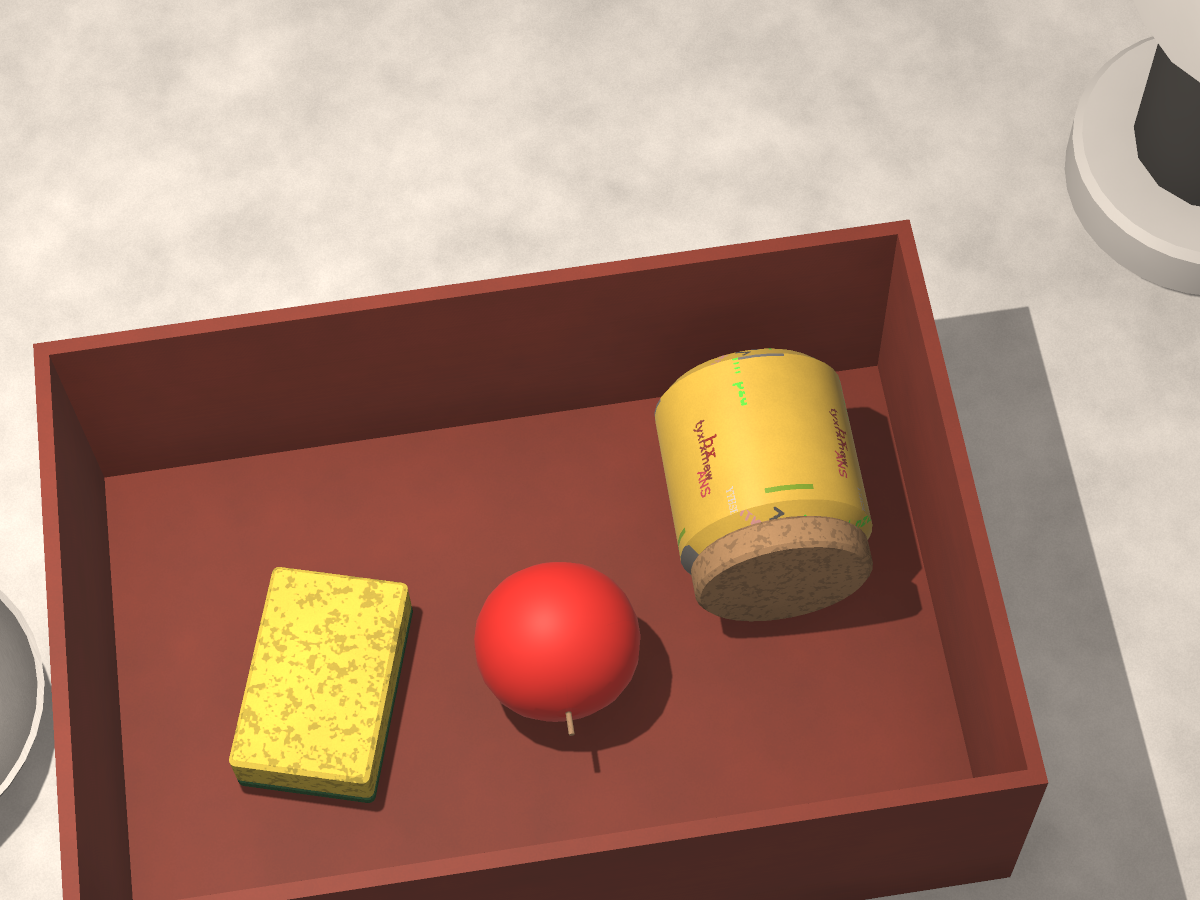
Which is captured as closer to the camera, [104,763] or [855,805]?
[855,805]

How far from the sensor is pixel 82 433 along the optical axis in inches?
43.94

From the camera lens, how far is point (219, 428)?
113.7cm

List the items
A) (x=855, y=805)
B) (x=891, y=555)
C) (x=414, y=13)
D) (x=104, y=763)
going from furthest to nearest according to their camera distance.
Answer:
1. (x=414, y=13)
2. (x=891, y=555)
3. (x=104, y=763)
4. (x=855, y=805)

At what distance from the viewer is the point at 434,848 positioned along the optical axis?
42.36 inches

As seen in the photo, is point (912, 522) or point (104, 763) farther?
point (912, 522)

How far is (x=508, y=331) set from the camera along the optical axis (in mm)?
1099

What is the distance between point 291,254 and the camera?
1219 millimetres

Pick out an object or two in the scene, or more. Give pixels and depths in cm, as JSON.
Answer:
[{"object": "jar", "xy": [764, 485], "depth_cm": 105.7}]

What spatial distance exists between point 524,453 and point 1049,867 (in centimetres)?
30.4

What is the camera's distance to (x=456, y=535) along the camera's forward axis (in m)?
1.144

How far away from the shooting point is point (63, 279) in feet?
3.987

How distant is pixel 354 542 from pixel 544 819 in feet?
0.526

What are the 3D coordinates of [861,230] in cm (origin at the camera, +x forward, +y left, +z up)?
(107.6, -11.3, 9.5)

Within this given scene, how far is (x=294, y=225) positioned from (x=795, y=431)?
300mm

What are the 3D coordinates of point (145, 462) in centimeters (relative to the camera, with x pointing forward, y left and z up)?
(115.5, 21.1, -0.6)

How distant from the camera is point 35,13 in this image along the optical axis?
1.289m

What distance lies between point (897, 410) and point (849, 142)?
0.552 feet
